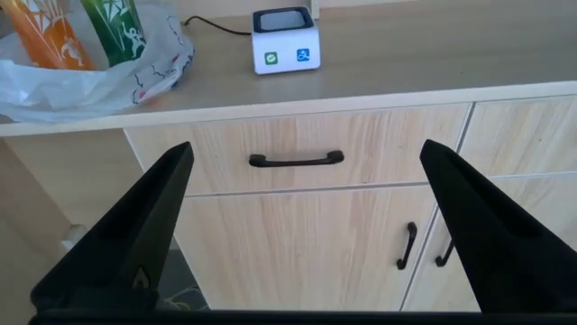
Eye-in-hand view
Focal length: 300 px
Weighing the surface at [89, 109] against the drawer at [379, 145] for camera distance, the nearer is the surface at [89, 109].
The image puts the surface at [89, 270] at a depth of 0.063 m.
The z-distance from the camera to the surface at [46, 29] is 0.324 m.
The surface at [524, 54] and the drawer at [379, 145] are 0.247 m apart.
